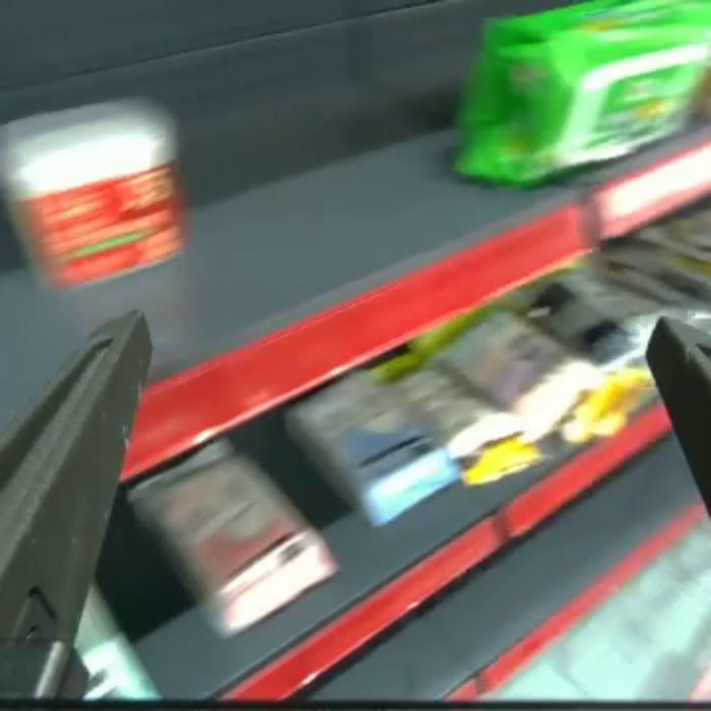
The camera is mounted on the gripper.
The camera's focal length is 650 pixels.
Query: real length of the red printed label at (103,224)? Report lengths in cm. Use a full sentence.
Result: The longest visible dimension of the red printed label at (103,224) is 9 centimetres.
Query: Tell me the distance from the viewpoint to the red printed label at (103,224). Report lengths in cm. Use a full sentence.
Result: The red printed label at (103,224) appears at a camera distance of 38 centimetres.
